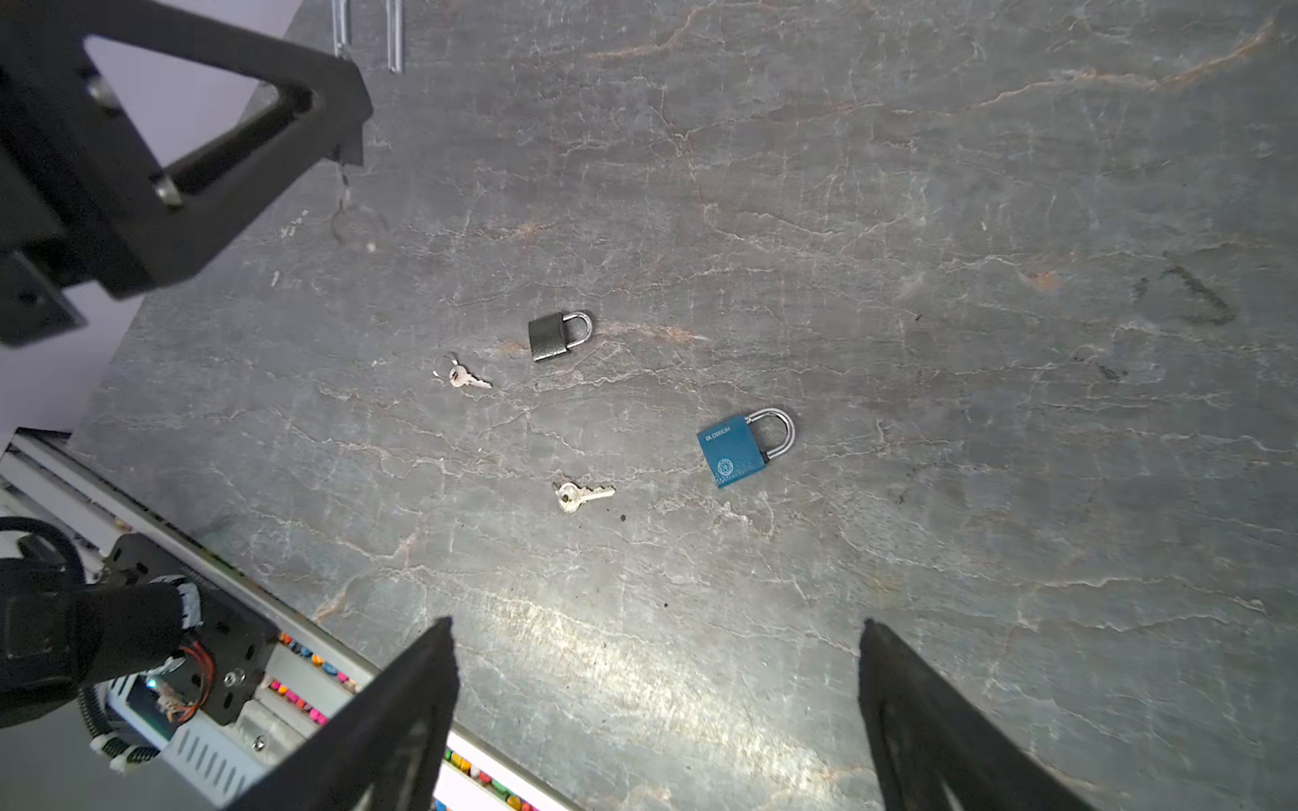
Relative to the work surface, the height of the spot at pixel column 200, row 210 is 9 in.
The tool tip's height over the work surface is 9 in.
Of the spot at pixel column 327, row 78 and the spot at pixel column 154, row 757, the spot at pixel column 154, row 757 is lower.
